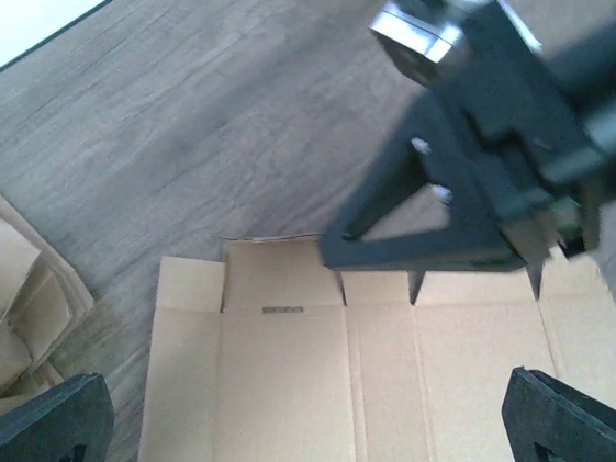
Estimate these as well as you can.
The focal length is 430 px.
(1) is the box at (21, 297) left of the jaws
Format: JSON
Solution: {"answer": true}
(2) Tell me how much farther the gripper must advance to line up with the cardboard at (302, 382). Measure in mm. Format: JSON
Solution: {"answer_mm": 160}
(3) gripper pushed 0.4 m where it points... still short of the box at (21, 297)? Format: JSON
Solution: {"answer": false}
